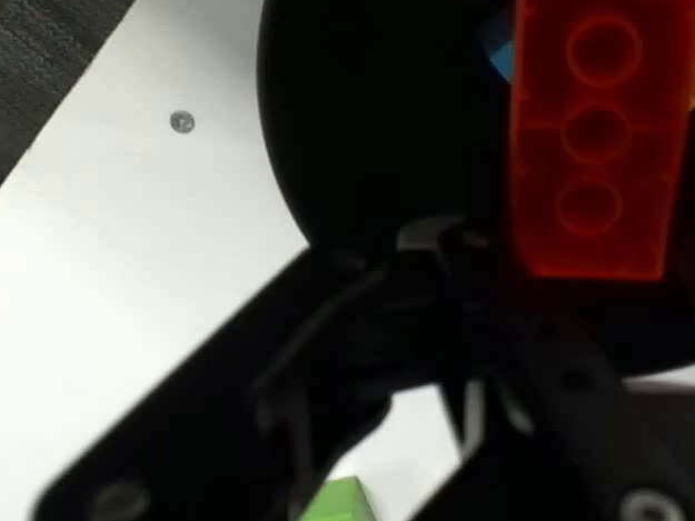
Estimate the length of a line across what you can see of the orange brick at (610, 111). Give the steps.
Physical size ≈ 3.3 cm
Endpoints: (510, 107), (689, 115)
Size in the image = √((689 − 510)² + (115 − 107)²) = 179 px
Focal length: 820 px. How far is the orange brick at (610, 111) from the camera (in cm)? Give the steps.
Depth = focal length × physical size ÷ size in the image = 820 × 3.3 ÷ 179 = 15.1 cm
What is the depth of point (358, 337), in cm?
11.2
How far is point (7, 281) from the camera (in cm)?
30.2
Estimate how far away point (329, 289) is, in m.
0.11
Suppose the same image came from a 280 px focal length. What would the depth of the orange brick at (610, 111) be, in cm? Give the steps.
Depth = focal length × physical size ÷ size in the image = 280 × 3.3 ÷ 179 = 5.2 cm
